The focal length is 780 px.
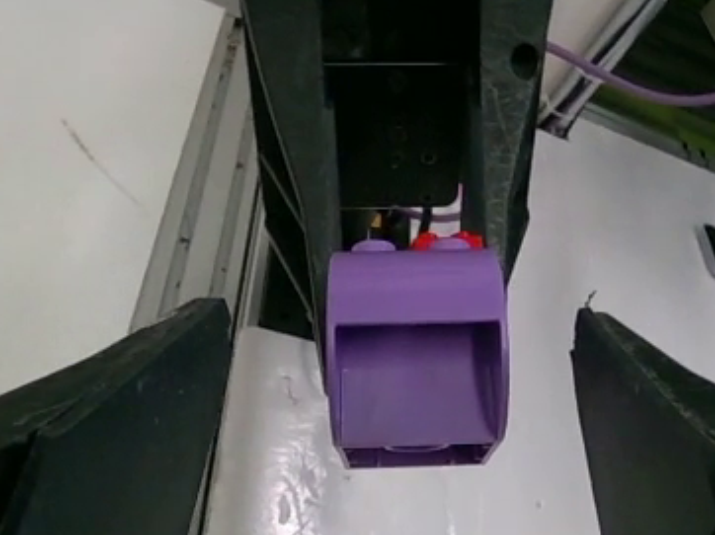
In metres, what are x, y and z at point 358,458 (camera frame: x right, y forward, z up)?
(0.000, 0.155, -0.038)

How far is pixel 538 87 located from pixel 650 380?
10.5 cm

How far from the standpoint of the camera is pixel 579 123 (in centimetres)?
87.3

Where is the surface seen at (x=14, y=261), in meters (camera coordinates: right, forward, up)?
(-0.206, 0.487, 0.004)

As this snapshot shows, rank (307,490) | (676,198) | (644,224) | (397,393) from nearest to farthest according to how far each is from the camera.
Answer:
(397,393) → (307,490) → (644,224) → (676,198)

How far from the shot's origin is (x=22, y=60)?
589 mm

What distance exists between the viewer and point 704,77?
3.579 metres

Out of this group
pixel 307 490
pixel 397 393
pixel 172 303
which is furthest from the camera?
pixel 172 303

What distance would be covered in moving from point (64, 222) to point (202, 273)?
0.095 meters

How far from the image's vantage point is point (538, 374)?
603mm

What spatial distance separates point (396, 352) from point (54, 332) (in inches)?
14.71

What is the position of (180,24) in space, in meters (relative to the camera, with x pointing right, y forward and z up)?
(-0.155, 0.691, 0.215)

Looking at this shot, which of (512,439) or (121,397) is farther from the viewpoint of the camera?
(512,439)

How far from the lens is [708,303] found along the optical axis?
0.759 metres

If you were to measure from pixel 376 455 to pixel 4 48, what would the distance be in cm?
54.8

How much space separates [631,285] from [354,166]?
0.559 metres

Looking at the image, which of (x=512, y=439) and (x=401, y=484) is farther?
(x=512, y=439)

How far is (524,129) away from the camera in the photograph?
0.186m

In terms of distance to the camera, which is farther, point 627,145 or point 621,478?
point 627,145

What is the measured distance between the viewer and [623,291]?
713 mm

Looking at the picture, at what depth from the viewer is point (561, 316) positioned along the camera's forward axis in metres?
0.656

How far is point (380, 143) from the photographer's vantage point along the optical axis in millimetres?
228
